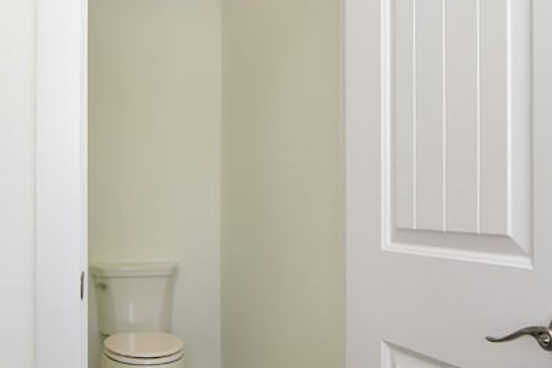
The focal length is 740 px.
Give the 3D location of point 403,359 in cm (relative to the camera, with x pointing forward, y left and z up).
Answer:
(136, -23, -32)

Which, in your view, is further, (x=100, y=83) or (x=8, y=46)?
(x=100, y=83)

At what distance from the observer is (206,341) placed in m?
4.01

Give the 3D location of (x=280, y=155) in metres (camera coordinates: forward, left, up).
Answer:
(2.88, -0.02, 0.11)

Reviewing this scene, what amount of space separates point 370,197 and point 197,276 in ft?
8.76

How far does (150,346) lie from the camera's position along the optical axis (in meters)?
3.19

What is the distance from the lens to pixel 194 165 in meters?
3.97

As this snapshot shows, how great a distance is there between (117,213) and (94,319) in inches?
21.7

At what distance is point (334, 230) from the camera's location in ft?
7.58

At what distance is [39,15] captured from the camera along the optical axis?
4.73 ft

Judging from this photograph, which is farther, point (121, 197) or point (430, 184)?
point (121, 197)

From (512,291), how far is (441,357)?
8.5 inches

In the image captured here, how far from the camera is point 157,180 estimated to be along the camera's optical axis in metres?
3.92

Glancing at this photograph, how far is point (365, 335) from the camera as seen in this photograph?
1464 millimetres

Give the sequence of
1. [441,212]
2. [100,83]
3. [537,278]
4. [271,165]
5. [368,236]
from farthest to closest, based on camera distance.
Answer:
[100,83] > [271,165] > [368,236] > [441,212] > [537,278]

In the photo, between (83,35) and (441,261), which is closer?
(441,261)

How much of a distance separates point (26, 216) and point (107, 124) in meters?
2.45

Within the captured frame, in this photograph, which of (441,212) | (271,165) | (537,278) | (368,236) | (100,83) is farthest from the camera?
(100,83)

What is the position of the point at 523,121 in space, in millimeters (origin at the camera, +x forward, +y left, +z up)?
(1056, -355, 90)

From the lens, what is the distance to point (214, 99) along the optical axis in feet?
13.1

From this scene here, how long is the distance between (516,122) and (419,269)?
34 cm

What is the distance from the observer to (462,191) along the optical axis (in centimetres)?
117

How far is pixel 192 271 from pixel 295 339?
138 centimetres
